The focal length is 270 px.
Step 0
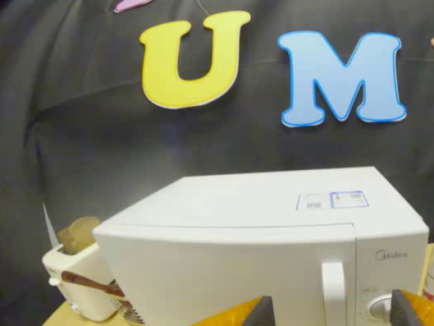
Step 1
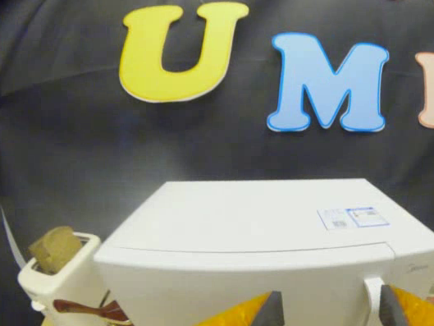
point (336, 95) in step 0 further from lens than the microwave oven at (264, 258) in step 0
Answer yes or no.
yes
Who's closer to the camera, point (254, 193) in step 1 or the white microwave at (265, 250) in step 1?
white microwave at (265, 250) in step 1
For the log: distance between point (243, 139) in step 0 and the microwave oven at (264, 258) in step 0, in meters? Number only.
0.481
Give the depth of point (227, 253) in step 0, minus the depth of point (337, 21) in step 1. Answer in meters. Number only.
-0.333
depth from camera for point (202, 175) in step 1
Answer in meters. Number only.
0.679
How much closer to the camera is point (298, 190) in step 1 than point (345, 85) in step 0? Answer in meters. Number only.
0.171
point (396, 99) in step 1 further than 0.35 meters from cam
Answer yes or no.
yes
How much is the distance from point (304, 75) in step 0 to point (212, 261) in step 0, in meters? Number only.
0.571
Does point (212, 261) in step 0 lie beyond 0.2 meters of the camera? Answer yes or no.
yes
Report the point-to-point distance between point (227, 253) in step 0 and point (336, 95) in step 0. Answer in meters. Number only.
0.559
